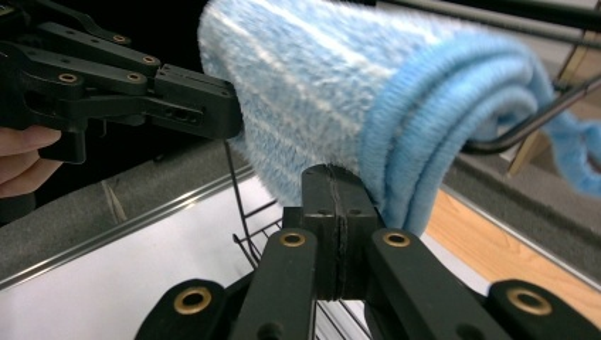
Prompt: Could you estimate how far the spot at (196, 70) is from the camera? Report lengths in m. Number only.
Response: 1.24

Prompt: Could you estimate how far the spot at (68, 221) is from the camera? Report lengths in m. Number only.
Response: 1.23

Prompt: Could you estimate how far the spot at (469, 187) is from the camera? Report lengths in m. Number only.
Response: 1.27

Prompt: Could you estimate how far the spot at (115, 63) is from the camera? Report lengths in m. Number only.
Response: 0.15

Prompt: Could you estimate how far the spot at (496, 167) is from the camera? Report lengths in m. Number only.
Response: 1.33

Prompt: Could you estimate how far the spot at (206, 204) is from the camera? Report lengths in m. Number only.
Response: 0.43

Prompt: Would you say the spot at (553, 268) lies more than 0.2 m from where the camera is?
Response: yes

Prompt: How far off is the spot at (206, 204) from the spot at (553, 268)? Report lengths in m. Number only.
Response: 0.43

